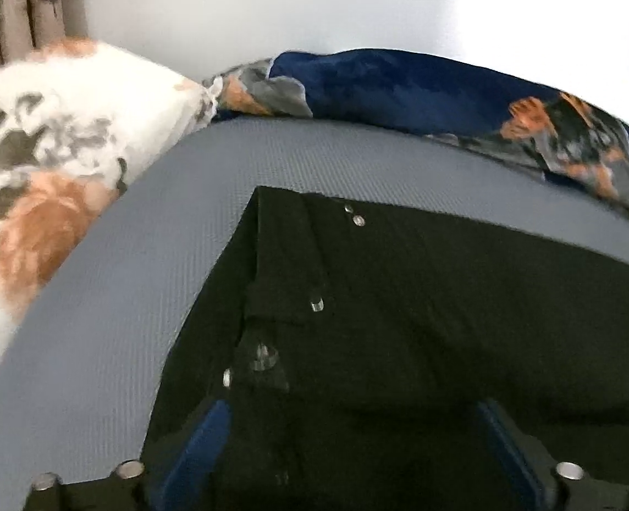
Give me the range from the camera to the surface at (403, 234). No need to be exact.
~283mm
What's the depth to the dark blue floral blanket located at (431, 94)? No need to be exact.
~369mm
Estimate the distance between the camera and the grey mattress located at (99, 347). No need to be exact.
~217mm
